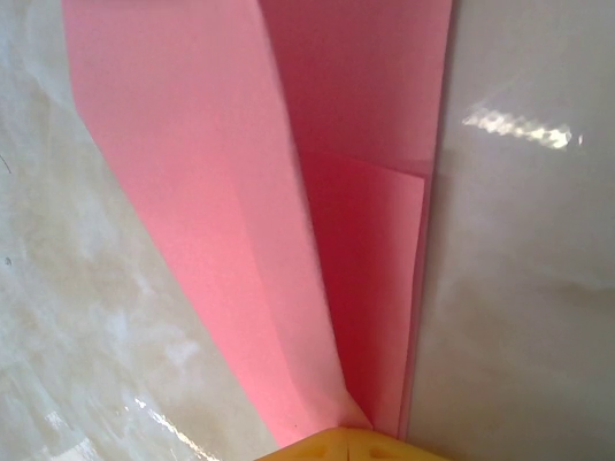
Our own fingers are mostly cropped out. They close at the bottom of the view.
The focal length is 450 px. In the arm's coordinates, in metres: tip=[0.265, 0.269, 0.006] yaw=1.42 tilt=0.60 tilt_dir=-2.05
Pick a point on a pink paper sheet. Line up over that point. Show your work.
Pink paper sheet: at (213, 194)
Going straight down, the gripper lands at: (352, 450)
Gap right in the image ≈ -0.030 m
Gap up in the image ≈ 0.051 m
Image right, in the arm's axes = (cos(yaw), sin(yaw)) = (cos(1.42), sin(1.42)) = (0.150, 0.989)
Image up, in the arm's axes = (-sin(yaw), cos(yaw)) = (-0.989, 0.150)
Move = gap right × image right + gap up × image up = -0.030 × (0.150, 0.989) + 0.051 × (-0.989, 0.150) = (-0.055, -0.022) m
Goal = tip + move = (0.265, 0.269) + (-0.055, -0.022) = (0.210, 0.247) m
Length of the move = √((-0.055)² + (-0.022)²) = 0.059 m
Lined up before the move (within 0.02 m)? 0.059 ≥ 0.02, so no
